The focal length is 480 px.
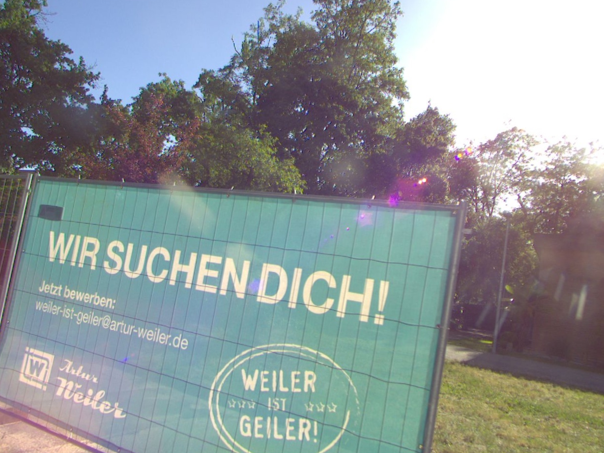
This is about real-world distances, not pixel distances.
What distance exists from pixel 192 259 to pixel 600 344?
20795 mm

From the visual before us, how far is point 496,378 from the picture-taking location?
417 inches

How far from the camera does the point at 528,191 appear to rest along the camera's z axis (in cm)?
4534

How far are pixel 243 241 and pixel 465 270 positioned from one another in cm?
136

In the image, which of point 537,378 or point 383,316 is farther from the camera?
point 537,378

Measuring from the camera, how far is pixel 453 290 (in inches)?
95.7

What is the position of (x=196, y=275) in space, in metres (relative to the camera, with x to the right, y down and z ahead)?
(-0.69, 0.32, 3.16)

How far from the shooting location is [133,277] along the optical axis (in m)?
3.38

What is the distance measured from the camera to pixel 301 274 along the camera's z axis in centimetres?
281

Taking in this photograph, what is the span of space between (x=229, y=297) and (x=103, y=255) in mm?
1172

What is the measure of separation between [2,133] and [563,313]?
22901 millimetres

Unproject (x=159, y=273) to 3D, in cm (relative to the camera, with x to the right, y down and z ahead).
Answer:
(-97, 31, 327)

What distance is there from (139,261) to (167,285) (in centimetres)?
32

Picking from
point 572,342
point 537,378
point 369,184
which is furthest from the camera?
point 369,184

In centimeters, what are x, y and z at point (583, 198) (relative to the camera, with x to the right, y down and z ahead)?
(2319, -212, 4061)

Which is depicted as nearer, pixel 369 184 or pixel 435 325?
pixel 435 325

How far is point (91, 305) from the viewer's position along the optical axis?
3.49 metres

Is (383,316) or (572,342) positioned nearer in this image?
(383,316)

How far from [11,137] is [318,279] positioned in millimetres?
23597

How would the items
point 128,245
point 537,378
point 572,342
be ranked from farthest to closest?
1. point 572,342
2. point 537,378
3. point 128,245

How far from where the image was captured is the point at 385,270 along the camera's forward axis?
8.54 ft

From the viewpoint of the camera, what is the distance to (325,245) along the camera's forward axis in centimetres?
279

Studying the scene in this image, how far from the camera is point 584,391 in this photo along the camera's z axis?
36.0 feet
